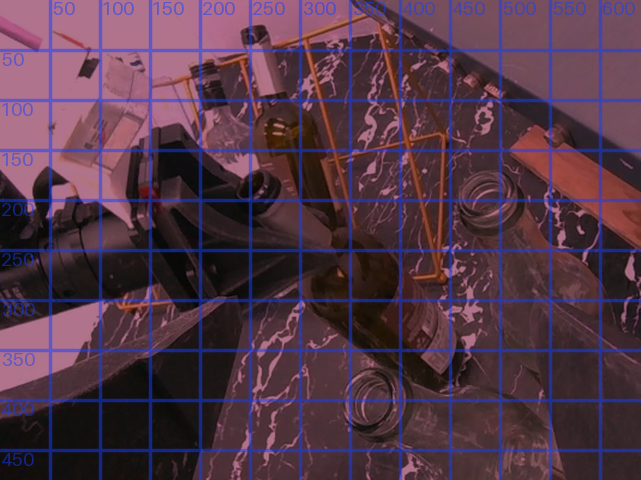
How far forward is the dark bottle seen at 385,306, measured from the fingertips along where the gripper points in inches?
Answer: 5.1 inches
